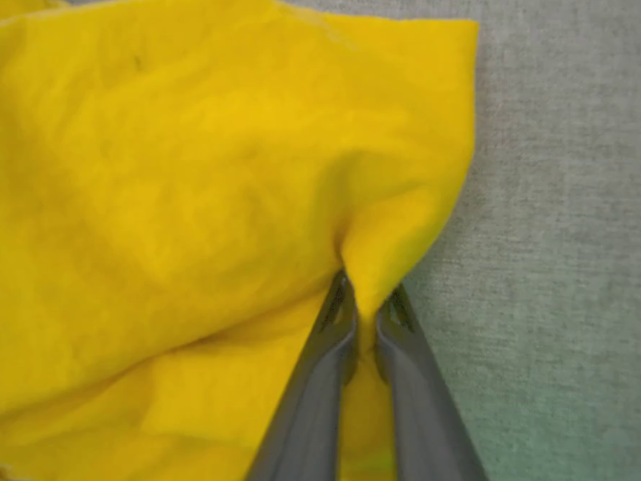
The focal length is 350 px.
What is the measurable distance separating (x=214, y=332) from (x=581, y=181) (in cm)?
10.8

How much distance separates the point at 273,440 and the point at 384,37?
0.314ft

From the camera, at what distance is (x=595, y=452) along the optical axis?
8.0cm

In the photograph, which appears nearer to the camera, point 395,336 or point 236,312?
point 395,336

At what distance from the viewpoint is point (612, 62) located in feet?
0.279

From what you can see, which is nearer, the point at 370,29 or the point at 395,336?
the point at 395,336

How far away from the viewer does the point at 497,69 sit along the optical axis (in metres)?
0.092

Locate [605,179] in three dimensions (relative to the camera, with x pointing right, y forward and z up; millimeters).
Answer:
(75, 83, 16)

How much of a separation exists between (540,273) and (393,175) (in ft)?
0.154

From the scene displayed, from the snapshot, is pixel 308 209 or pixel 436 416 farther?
pixel 308 209

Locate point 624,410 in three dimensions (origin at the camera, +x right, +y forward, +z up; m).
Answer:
(0.076, 0.079, -0.043)

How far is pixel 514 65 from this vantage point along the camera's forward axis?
91mm

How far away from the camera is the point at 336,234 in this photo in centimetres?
9.1

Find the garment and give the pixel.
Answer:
(124,156)

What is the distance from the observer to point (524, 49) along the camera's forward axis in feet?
0.299

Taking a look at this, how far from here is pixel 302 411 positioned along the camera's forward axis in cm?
6.0

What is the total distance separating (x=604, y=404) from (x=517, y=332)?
2.8 cm

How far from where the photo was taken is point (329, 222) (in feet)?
0.294
